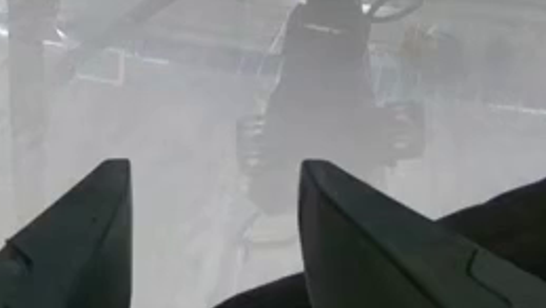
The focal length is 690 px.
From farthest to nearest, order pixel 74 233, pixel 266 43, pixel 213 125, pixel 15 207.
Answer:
pixel 266 43
pixel 213 125
pixel 15 207
pixel 74 233

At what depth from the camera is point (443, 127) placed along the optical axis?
0.45 meters

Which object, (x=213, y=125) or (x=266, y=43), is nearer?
(x=213, y=125)

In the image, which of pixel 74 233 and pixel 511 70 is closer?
pixel 74 233

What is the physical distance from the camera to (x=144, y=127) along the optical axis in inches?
15.85

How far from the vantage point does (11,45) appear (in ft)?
1.52

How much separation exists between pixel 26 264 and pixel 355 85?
16.87 inches

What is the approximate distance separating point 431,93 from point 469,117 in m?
0.03

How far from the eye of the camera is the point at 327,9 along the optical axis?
0.59 meters

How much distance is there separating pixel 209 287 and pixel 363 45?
0.937 ft

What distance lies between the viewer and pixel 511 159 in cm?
43.5

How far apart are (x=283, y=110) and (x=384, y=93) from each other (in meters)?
0.08

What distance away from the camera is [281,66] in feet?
1.61

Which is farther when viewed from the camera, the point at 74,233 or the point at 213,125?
the point at 213,125

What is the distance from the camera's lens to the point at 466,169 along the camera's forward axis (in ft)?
1.38

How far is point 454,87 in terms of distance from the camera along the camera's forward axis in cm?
50.2

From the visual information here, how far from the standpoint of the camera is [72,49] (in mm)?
469

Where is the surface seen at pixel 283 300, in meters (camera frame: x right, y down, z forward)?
(0.003, 0.058, 0.288)

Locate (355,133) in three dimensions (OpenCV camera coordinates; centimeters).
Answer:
(4.8, -1.3, 43.4)

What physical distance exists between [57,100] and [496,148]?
0.27 meters

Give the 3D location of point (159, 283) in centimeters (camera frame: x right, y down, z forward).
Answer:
(-5.1, 5.7, 30.6)

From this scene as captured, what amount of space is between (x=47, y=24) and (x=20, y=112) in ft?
0.42

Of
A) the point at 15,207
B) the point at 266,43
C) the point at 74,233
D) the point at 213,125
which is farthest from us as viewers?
the point at 266,43
